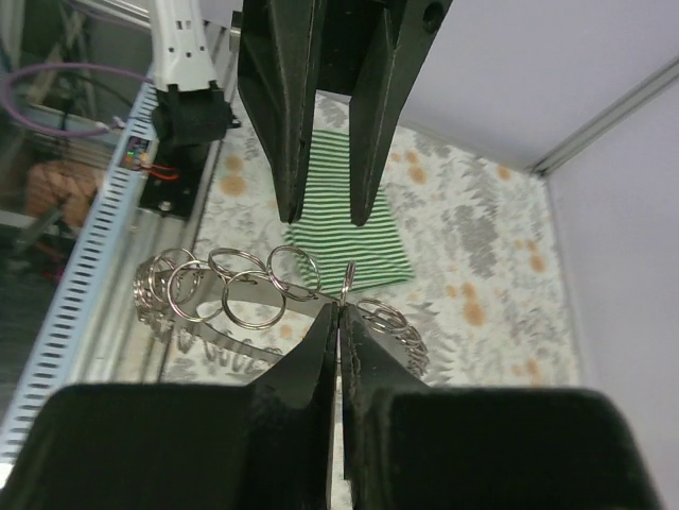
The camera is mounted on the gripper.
**Estimate the distance from the camera to point (111, 180). Measure in centimeters. Return JSON.**
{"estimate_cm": 55.5}

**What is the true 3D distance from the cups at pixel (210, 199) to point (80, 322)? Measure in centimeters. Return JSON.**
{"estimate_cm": null}

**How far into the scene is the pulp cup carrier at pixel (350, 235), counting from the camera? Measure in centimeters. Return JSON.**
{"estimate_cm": null}

**Which one is more in the foreground, point (432, 226) or point (334, 278)? Return JSON.**
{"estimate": "point (334, 278)"}

